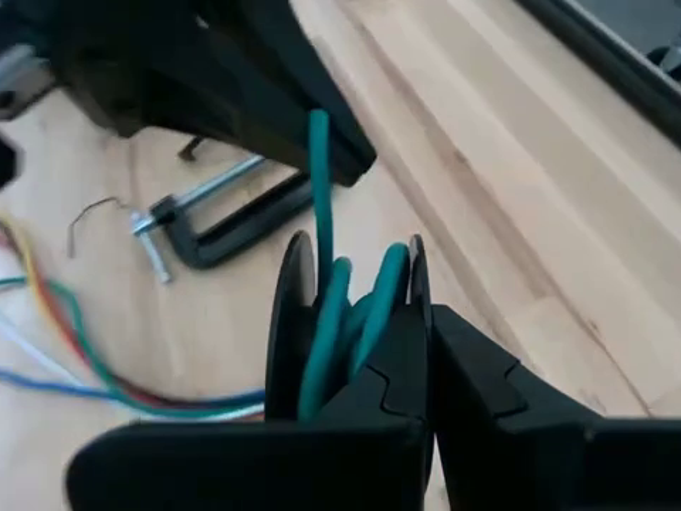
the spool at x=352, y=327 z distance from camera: 10.3 cm
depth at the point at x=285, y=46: 12.6 cm
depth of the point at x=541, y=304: 29.6 cm
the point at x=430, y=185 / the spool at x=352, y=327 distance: 27.8 cm
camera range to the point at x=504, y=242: 32.4 cm
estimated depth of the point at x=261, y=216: 37.5 cm
